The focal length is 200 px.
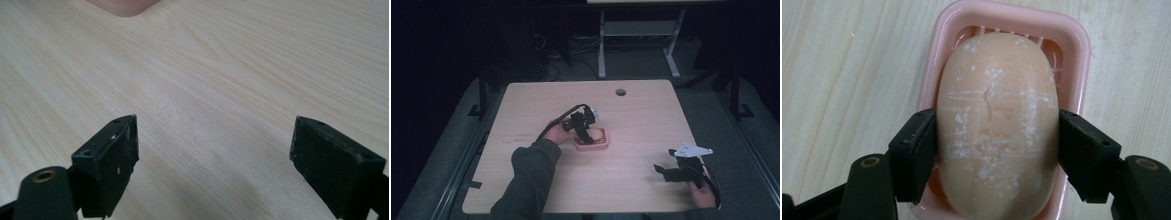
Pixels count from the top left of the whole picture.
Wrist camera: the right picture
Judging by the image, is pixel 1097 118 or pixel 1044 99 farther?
pixel 1097 118

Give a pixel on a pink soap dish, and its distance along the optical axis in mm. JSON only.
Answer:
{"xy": [1078, 50], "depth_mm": 105}

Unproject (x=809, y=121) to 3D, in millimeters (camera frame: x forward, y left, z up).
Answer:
(139, 117, -8)

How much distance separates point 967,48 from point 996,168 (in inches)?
2.00

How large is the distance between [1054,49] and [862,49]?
0.13 meters

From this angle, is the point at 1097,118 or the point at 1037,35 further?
the point at 1097,118

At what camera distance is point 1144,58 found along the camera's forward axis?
13.6cm

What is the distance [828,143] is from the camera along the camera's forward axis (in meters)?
0.14

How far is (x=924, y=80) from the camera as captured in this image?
0.358 ft

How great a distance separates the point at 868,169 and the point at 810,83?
121 millimetres

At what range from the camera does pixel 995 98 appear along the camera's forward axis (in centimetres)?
7.6

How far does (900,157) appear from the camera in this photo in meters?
0.07

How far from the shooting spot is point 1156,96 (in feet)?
0.44

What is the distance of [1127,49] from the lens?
0.446 feet

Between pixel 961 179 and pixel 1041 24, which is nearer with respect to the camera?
pixel 961 179

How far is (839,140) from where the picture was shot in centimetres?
13.8

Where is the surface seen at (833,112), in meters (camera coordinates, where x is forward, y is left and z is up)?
(0.139, 0.100, -0.001)

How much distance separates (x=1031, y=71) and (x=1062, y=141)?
0.03 metres
